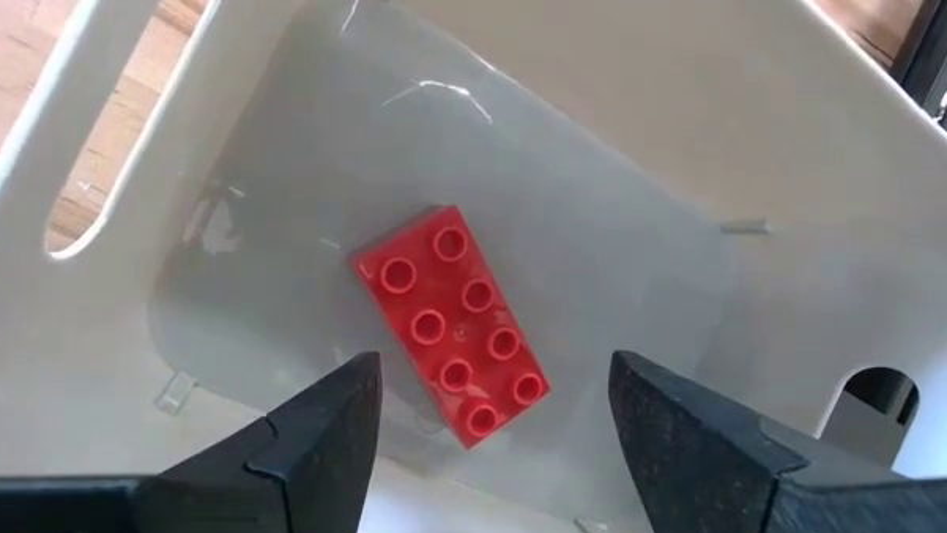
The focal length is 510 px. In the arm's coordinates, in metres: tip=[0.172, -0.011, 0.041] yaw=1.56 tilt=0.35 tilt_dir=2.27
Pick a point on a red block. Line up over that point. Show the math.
Red block: at (423, 270)
Going straight down, the gripper lands at: (452, 332)
Gap right in the picture ≈ -0.008 m
Gap up in the picture ≈ 0.018 m
Picture right, in the arm's axes = (cos(yaw), sin(yaw)) = (cos(1.56), sin(1.56)) = (0.011, 1.000)
Picture up, in the arm's axes = (-sin(yaw), cos(yaw)) = (-1.000, 0.011)
Move = gap right × picture right + gap up × picture up = -0.008 × (0.011, 1.000) + 0.018 × (-1.000, 0.011) = (-0.018, -0.008) m
New position = tip + move = (0.172, -0.011) + (-0.018, -0.008) = (0.154, -0.019) m
Distance to move = √((-0.018)² + (-0.008)²) = 0.01970 m
Already lined up (within 0.02 m)? 0.01970 < 0.02, so yes
